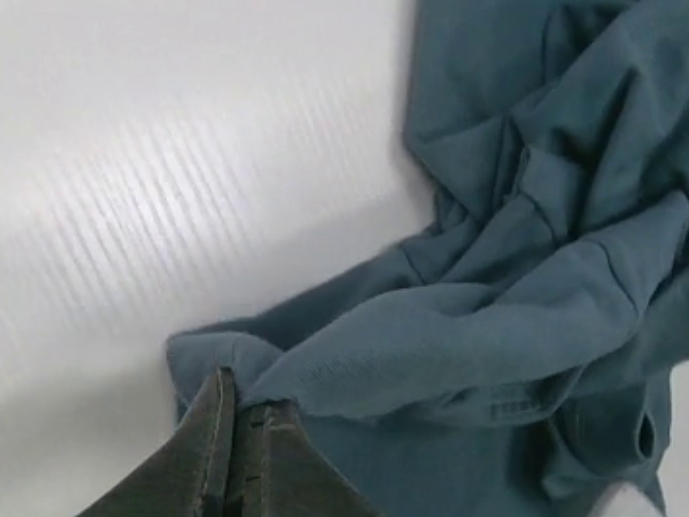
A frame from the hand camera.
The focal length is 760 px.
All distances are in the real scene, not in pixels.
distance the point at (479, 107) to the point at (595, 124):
5.7cm
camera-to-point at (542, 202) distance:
30.1cm
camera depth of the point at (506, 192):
32.0cm
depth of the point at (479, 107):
34.2cm
